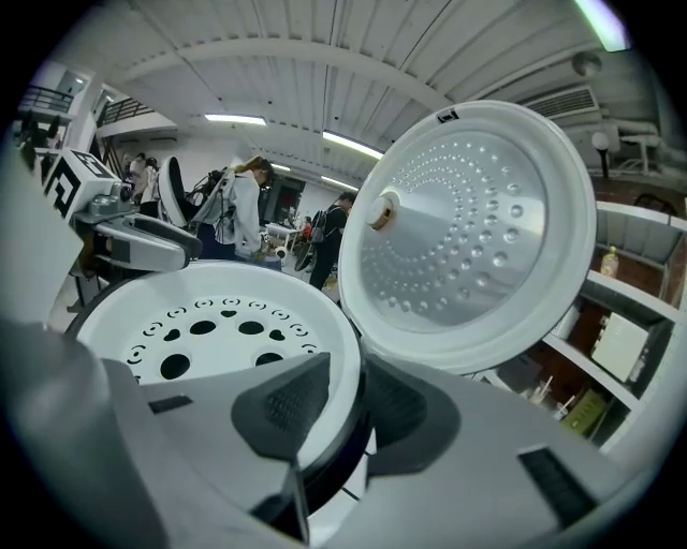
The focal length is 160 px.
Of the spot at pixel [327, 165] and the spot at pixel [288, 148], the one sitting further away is the spot at pixel [327, 165].
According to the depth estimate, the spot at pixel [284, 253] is 3.26 metres from the camera.
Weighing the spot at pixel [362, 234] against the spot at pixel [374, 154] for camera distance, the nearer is the spot at pixel [362, 234].
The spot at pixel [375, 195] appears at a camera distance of 0.22 metres.
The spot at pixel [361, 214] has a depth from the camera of 0.24 metres.
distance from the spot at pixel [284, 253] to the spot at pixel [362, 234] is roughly 3.34 metres
